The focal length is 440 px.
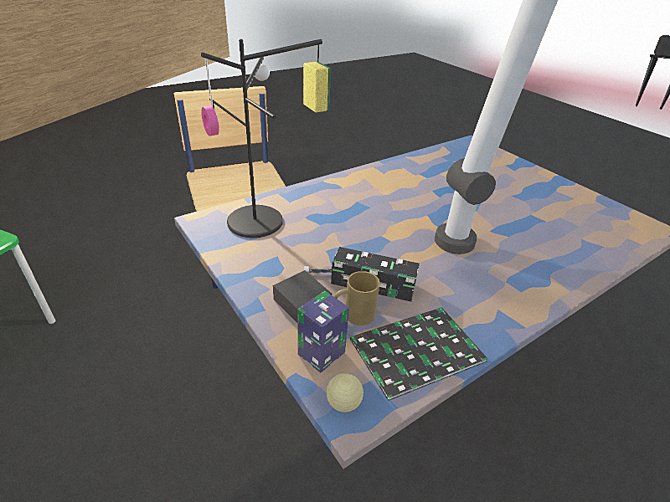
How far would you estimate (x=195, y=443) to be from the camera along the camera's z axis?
1.55m

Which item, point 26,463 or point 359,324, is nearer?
point 359,324

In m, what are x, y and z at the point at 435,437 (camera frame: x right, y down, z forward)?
(0.374, 0.690, 1.613)

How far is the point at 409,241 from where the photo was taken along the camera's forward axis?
1230 millimetres

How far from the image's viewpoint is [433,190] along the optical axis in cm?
147.2

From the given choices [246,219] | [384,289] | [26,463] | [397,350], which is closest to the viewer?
[397,350]

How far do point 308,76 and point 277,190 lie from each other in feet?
1.56

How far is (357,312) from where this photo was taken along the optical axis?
0.94 m

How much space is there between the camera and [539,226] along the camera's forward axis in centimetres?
132.3

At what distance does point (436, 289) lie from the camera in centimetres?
107.4

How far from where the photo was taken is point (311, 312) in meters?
0.81

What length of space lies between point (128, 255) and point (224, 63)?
1718 millimetres

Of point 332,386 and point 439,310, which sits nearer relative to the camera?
point 332,386

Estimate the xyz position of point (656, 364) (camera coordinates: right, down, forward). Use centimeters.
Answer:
(142.7, 50.4, 193.5)

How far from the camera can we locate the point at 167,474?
1.46 meters

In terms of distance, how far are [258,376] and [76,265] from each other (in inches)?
48.62

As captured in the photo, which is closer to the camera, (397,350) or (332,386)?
(332,386)

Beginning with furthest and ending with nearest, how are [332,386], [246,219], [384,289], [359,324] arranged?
[246,219] → [384,289] → [359,324] → [332,386]

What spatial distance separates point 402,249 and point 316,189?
1.309 feet

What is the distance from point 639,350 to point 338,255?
1734 millimetres

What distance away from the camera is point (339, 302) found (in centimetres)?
83.1

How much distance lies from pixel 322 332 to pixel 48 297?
187.9 cm

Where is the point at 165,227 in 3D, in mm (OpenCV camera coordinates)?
(-1009, -137, 2591)
